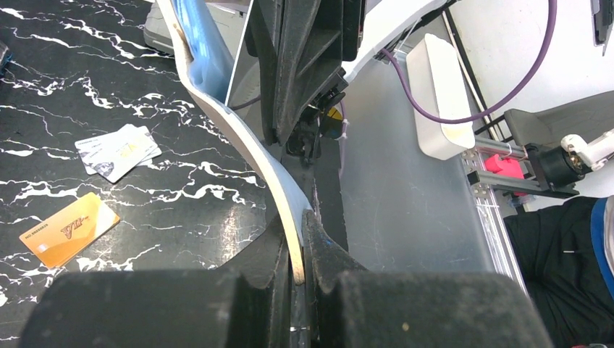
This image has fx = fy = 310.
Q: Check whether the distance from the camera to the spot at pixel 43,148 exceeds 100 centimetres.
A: no
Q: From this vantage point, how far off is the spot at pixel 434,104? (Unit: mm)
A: ~722 millimetres
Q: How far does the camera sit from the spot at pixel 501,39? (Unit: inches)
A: ~90.5 inches
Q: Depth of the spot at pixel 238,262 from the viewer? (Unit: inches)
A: ~3.3 inches
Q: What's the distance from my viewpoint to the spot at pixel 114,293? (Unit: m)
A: ~0.032 metres
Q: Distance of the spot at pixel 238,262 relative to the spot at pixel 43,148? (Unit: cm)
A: ~48.0 centimetres
